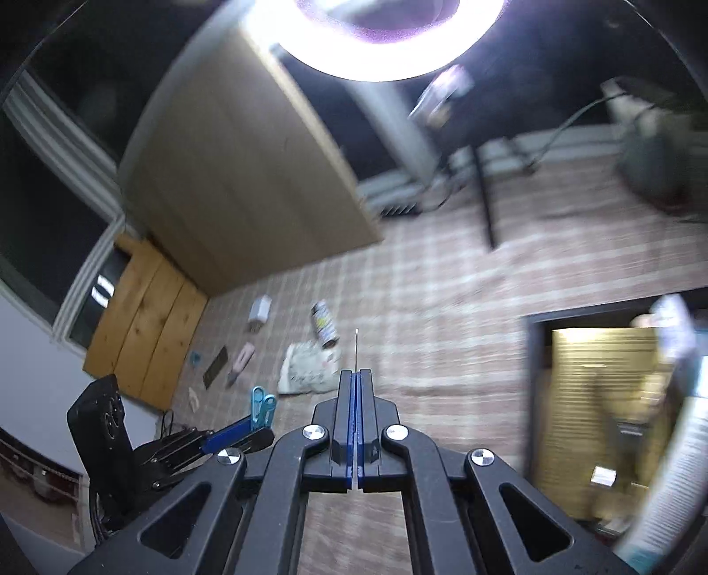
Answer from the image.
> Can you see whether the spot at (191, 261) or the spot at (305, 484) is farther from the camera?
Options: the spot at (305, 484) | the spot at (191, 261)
the spot at (191, 261)
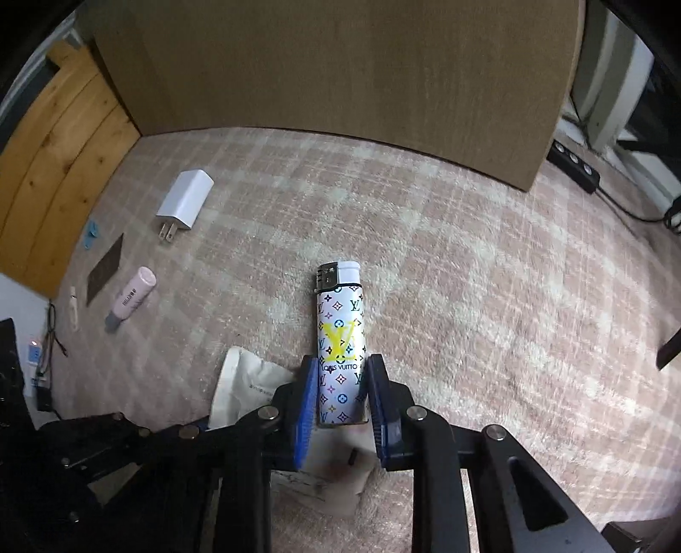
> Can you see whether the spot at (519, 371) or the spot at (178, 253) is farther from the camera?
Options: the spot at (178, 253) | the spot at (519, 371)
the spot at (178, 253)
